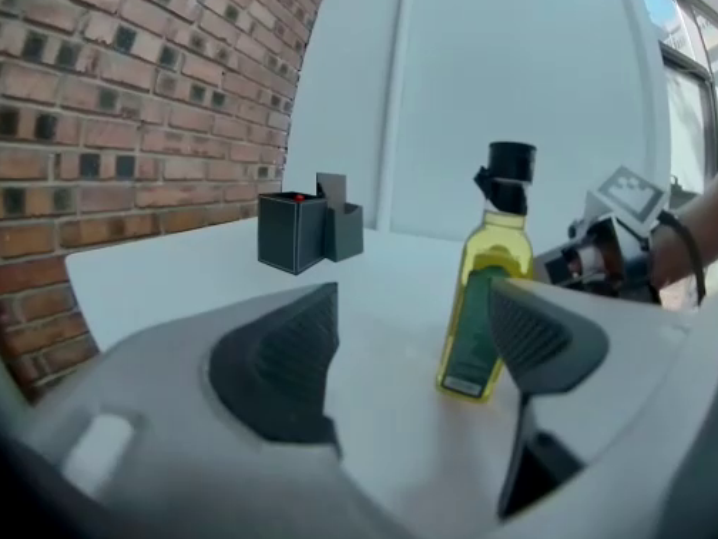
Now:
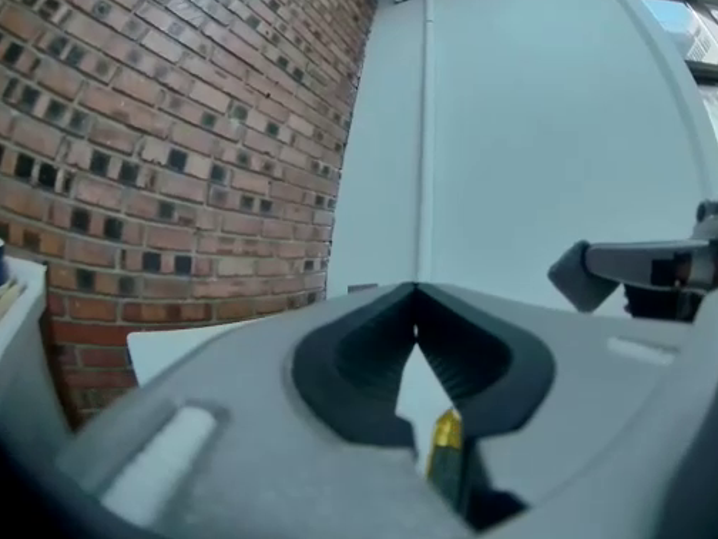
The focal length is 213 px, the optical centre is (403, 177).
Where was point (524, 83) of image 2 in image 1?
[503, 11]
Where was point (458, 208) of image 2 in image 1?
[423, 116]
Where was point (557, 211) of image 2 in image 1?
[516, 130]
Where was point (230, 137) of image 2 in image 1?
[185, 17]
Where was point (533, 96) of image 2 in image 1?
[509, 24]
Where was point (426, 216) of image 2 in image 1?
[392, 119]
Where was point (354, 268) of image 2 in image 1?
[311, 175]
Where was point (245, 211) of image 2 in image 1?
[196, 104]
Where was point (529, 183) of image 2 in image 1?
[494, 100]
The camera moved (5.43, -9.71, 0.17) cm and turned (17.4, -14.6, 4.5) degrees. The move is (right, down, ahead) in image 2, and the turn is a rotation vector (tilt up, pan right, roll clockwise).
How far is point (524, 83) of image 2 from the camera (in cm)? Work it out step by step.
Same point in image 1: (503, 11)
Lens distortion: too large to triangulate
Depth ≈ 62.8 cm
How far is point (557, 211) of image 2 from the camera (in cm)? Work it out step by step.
Same point in image 1: (516, 130)
Lens distortion: too large to triangulate
Depth ≈ 49.9 cm
